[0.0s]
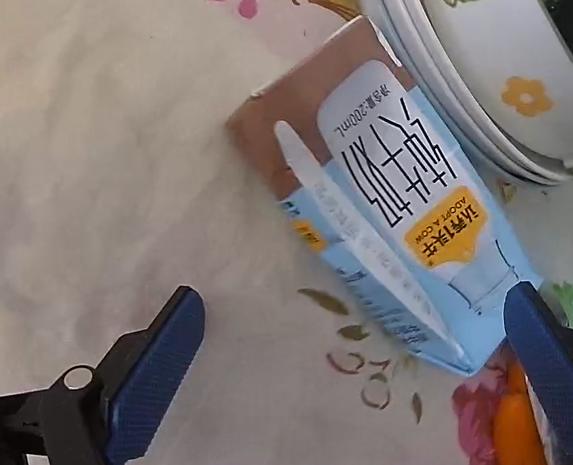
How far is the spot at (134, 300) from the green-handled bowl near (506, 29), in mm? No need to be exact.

In the real scene, the spot at (134, 300) and the green-handled bowl near (506, 29) are separated by 140mm, point to point.

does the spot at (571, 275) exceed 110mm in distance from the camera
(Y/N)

Y.

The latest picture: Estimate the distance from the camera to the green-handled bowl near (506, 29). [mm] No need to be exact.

Along the camera's viewing axis, the green-handled bowl near (506, 29) is 105mm out.

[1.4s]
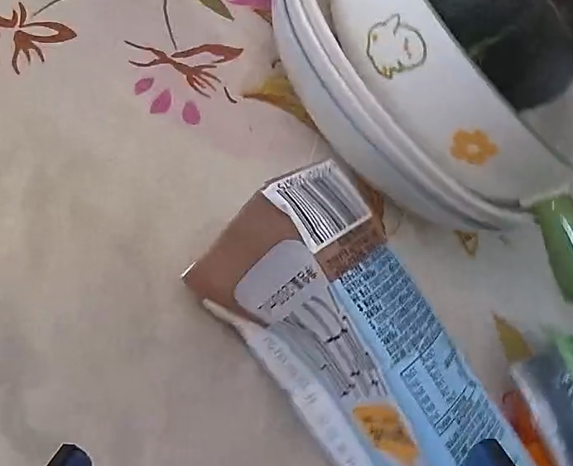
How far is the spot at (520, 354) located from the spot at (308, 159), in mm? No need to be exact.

As the crow flies, the spot at (520, 354) to the spot at (308, 159) is 149mm.

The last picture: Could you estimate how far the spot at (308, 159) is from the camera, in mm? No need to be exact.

The spot at (308, 159) appears at a camera distance of 210mm.

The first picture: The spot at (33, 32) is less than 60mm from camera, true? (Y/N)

N.

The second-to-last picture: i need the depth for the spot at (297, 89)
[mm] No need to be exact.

Along the camera's viewing axis, the spot at (297, 89) is 114mm out.

